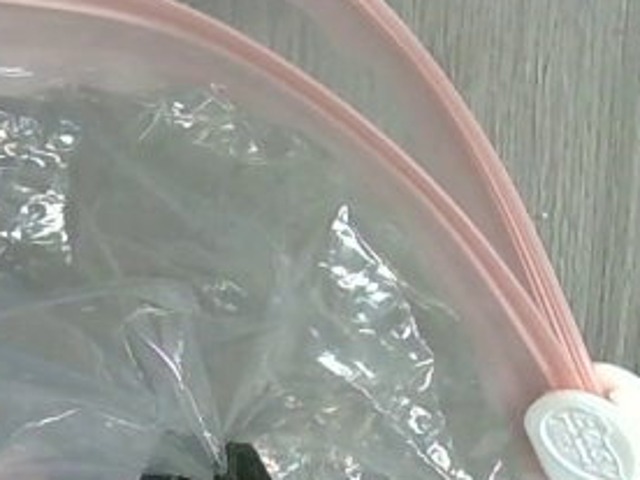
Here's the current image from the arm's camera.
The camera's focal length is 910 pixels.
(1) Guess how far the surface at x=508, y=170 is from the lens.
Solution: ~30.1 centimetres
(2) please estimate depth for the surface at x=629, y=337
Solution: ~30.1 centimetres
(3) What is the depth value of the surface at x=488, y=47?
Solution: ~30.1 centimetres
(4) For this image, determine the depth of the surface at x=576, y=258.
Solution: ~30.1 centimetres
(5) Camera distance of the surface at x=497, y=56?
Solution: ~30.1 centimetres
